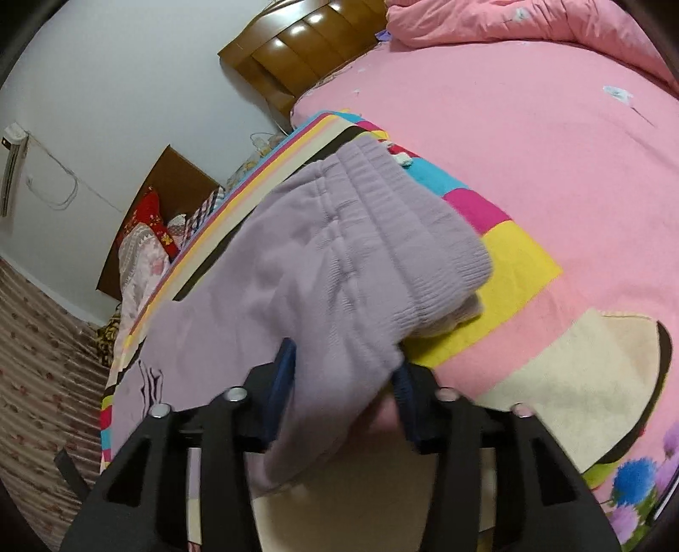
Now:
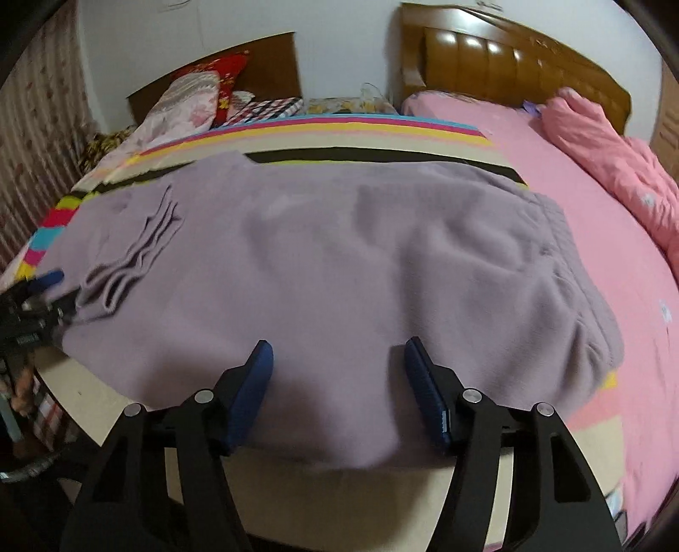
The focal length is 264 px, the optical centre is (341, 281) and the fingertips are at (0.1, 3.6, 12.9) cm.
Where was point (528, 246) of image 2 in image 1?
[309, 235]
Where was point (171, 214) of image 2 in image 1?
[152, 376]
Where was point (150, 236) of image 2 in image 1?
[149, 399]
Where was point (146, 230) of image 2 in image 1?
[145, 397]
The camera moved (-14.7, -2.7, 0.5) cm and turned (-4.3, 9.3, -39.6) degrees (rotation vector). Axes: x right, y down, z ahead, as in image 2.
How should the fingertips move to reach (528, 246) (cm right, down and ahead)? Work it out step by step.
In image 1: (309, 235)
Lens distortion: too large to triangulate
Estimated depth ≈ 15.5 cm
Right of the camera ≈ 13.6 cm
Down from the camera ≈ -2.5 cm
Offset = (right, down, depth) − fingertips = (13.6, -2.5, 15.5) − (0.1, 3.6, 12.9) = (13.5, -6.1, 2.6) cm
Is that point where the fingertips would close? no
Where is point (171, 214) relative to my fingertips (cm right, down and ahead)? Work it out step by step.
In image 1: (152, 376)
Lens distortion: too large to triangulate
Estimated depth ≈ 22.5 cm
Right of the camera ≈ -17.7 cm
Down from the camera ≈ -6.9 cm
Offset = (right, down, depth) − fingertips = (-17.7, -6.9, 22.5) − (0.1, 3.6, 12.9) = (-17.8, -10.5, 9.6) cm
Is that point where the fingertips would close? no
